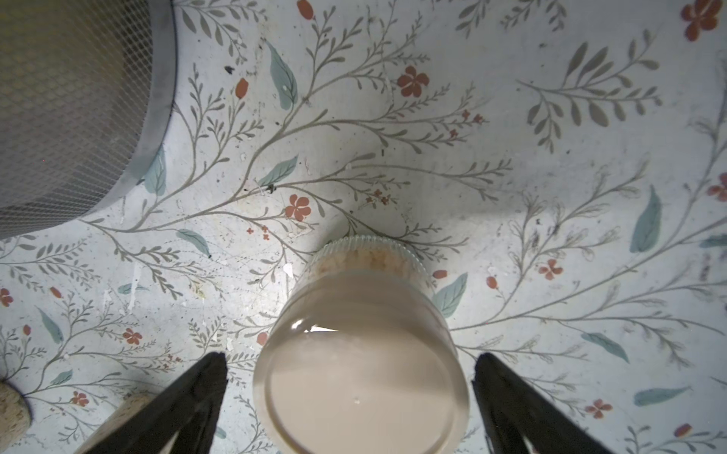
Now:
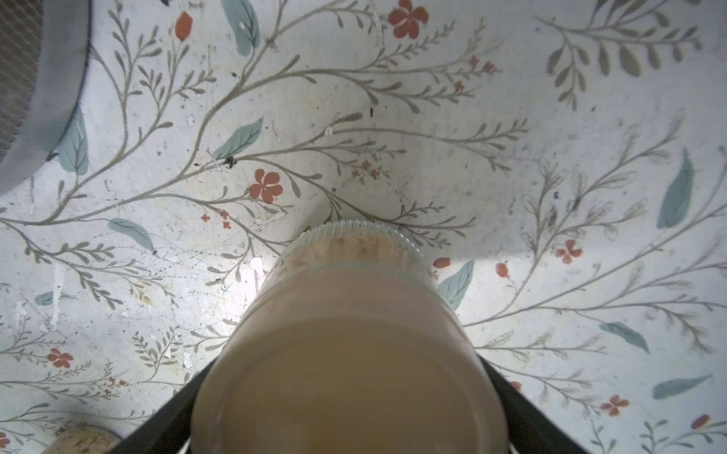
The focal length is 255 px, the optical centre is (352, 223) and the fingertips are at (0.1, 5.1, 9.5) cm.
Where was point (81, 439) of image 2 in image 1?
[145, 402]
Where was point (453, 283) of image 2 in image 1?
[449, 291]
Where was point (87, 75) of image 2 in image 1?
[170, 123]
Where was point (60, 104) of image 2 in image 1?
[151, 144]
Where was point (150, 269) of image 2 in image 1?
[205, 269]
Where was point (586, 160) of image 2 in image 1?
[563, 193]
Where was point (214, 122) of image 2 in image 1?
[260, 158]
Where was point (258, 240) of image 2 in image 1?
[290, 250]
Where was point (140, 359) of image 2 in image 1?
[193, 341]
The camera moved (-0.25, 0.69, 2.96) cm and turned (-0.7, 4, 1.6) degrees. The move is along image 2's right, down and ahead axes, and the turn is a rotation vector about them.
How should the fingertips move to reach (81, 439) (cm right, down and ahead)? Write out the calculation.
Same point in image 1: (145, 402)
Lens distortion: small
Without the rotation = (145, 402) rotated by (0.7, -4, -1.6) degrees = (121, 414)
Parallax in x = 121 - 81 = 40 px
Pixels from centre = 121 - 352 = -231 px
Depth = (focal length * move right - pixels from centre * move ahead) / parallax = (255 * (-0.25) - (-231) * 2.96) / 40 = (-63.75 - (-683.76)) / 40 = 620.01 / 40 = 15.5 cm
Right of the camera ~ -16.5 cm
Down from the camera ~ 12.3 cm
Offset = (right, down, depth) - fingertips = (-16.5, 12.3, 15.5) - (0.1, 5.1, 9.5) = (-16.6, 7.2, 6.0) cm
If I closed now, would that point be between the fingertips? no
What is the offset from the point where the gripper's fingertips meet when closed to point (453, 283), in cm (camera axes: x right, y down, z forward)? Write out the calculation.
Same point in image 1: (449, 291)
Lens distortion: small
Without the rotation = (449, 291) rotated by (0.7, -4, -1.6) degrees = (431, 284)
Parallax in x = 431 - 453 = -22 px
Pixels from centre = 431 - 352 = 79 px
Depth = (focal length * move right - pixels from centre * move ahead) / parallax = (255 * (-0.25) - 79 * 2.96) / (-22) = (-63.75 - 233.84) / (-22) = -297.59 / (-22) = 13.5 cm
Right of the camera ~ 5.3 cm
Down from the camera ~ 3.0 cm
Offset = (right, down, depth) - fingertips = (5.3, 3.0, 13.5) - (0.1, 5.1, 9.5) = (5.2, -2.1, 4.0) cm
If I closed now, would that point be between the fingertips? no
